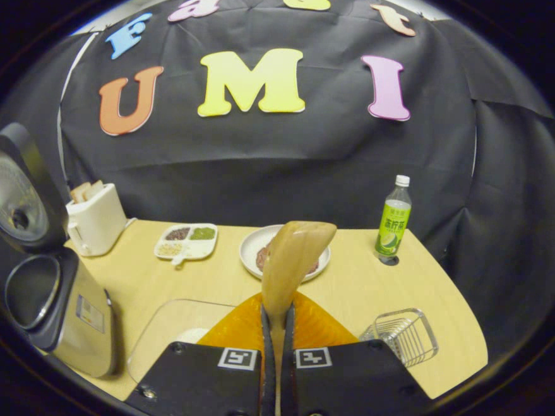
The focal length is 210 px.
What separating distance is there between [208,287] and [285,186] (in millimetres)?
427

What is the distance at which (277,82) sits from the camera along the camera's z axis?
1.745ft

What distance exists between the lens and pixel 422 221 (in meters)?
0.67

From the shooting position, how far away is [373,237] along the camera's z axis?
501 millimetres

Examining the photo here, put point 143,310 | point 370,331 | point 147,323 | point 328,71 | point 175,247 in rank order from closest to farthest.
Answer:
point 370,331, point 147,323, point 143,310, point 175,247, point 328,71

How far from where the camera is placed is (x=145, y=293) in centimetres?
31.0

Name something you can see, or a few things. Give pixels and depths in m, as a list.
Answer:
- white plate (251, 245): 0.471 m
- wooden spoon (295, 257): 0.098 m

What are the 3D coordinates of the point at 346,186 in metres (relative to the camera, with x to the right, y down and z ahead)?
(0.235, -0.083, 0.648)

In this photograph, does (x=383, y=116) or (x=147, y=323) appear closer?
(x=147, y=323)

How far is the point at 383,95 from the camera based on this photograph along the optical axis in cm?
51.7

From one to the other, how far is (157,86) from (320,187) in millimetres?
727

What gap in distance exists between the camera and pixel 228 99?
0.55m

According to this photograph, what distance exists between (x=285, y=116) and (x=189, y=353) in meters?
0.65

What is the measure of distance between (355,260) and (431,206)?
52.4 centimetres

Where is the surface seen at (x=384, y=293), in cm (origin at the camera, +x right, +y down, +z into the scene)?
(21.0, 18.6, 31.9)

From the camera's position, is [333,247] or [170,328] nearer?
[170,328]

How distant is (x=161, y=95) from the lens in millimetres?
513

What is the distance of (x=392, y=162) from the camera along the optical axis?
60.5 cm
